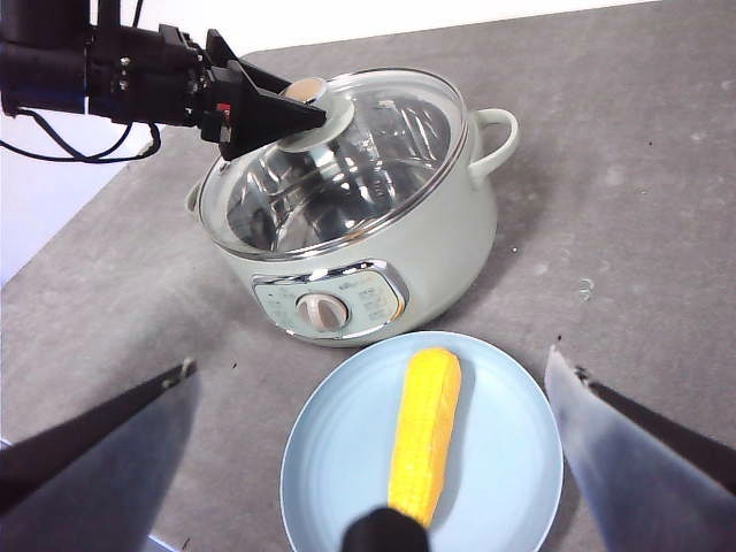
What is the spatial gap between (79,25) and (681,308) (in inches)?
17.43

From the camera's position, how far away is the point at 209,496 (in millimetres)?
420

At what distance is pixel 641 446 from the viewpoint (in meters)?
0.096

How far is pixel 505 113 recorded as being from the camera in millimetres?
410

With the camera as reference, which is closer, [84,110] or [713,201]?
[84,110]

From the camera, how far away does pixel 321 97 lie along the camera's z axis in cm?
40.0

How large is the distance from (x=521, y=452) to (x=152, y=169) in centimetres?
73.4

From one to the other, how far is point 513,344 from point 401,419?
11.4 centimetres

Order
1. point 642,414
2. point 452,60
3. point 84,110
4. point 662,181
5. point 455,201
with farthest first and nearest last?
point 452,60
point 662,181
point 455,201
point 84,110
point 642,414

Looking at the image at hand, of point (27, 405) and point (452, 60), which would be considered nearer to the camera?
point (27, 405)

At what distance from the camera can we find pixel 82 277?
702 millimetres

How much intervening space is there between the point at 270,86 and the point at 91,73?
134 mm

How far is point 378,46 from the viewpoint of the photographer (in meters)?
0.852

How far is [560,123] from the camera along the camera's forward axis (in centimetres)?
56.9

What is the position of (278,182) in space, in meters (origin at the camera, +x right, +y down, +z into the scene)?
(-0.097, -0.091, 0.512)

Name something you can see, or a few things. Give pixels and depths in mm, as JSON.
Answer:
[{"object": "plate", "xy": [505, 460], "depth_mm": 353}]

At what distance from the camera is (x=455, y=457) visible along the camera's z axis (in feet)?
1.203

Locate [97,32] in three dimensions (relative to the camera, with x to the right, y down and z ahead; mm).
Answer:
(-169, -146, 313)
